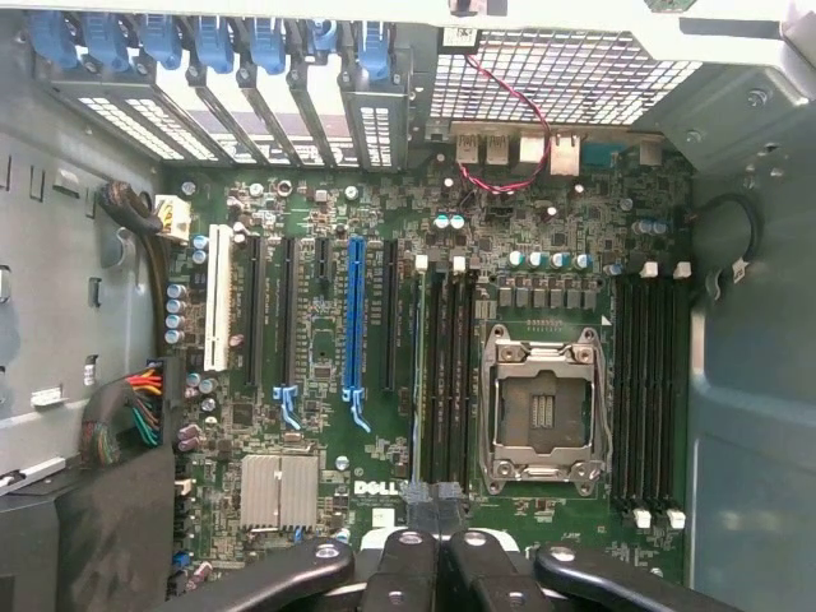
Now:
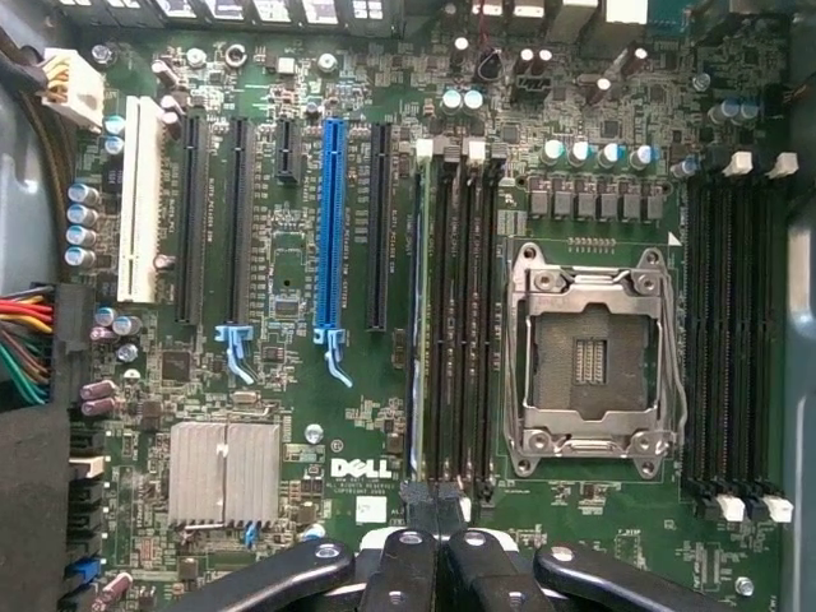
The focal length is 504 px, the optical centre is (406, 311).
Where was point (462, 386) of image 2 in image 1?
[449, 429]
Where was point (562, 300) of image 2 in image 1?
[521, 368]
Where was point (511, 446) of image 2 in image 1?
[485, 473]
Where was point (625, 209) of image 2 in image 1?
[568, 301]
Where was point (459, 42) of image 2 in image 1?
[447, 182]
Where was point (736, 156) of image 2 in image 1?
[647, 264]
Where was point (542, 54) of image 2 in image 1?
[507, 191]
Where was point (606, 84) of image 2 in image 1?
[553, 211]
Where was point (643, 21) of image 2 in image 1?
[576, 173]
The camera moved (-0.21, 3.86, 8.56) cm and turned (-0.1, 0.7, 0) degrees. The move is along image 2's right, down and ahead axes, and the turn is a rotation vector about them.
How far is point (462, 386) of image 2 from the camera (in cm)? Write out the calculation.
In image 1: (449, 429)
Lens distortion: small
Without the rotation = (449, 429) rotated by (0.1, -0.7, 0) degrees = (443, 428)
Shift in y = 428 - 386 = 42 px
Pixels from centre = 428 - 311 = 117 px
Depth = (focal length * move down - pixels from centre * move ahead) / shift = (504 * 3.86 - 117 * 8.56) / 42 = (1945.44 - 1001.52) / 42 = 943.92 / 42 = 22.5 cm
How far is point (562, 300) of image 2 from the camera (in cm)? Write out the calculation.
In image 1: (521, 368)
Lens distortion: small
Without the rotation = (521, 368) rotated by (0.1, -0.7, 0) degrees = (515, 367)
Shift in y = 367 - 300 = 67 px
Pixels from centre = 367 - 311 = 56 px
Depth = (focal length * move down - pixels from centre * move ahead) / shift = (504 * 3.86 - 56 * 8.56) / 67 = (1945.44 - 479.36) / 67 = 1466.08 / 67 = 21.9 cm
